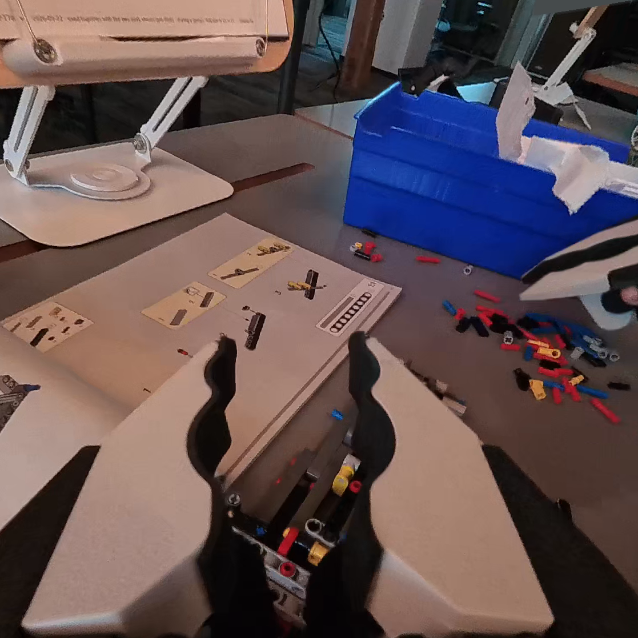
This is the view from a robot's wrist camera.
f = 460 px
**Quick one: depth of pixel (164, 474)? No need to be exact.**
8 cm

**Of pixel (49, 143) and pixel (383, 414), is the latter farther from the camera?**
nope

**how about pixel (384, 187), is it farther than 20 cm from the camera**
yep

**need distance pixel (550, 629) to pixel (384, 187)
No need to be exact.**
46 cm

**For pixel (550, 629) and pixel (564, 53), which is farther from the camera?**
pixel (564, 53)

**What's the distance from my viewpoint to pixel (103, 91)? No need to be exact.**
295 cm

**What distance is there between pixel (164, 474) and pixel (103, 91)? No need to be exact.**
341 cm

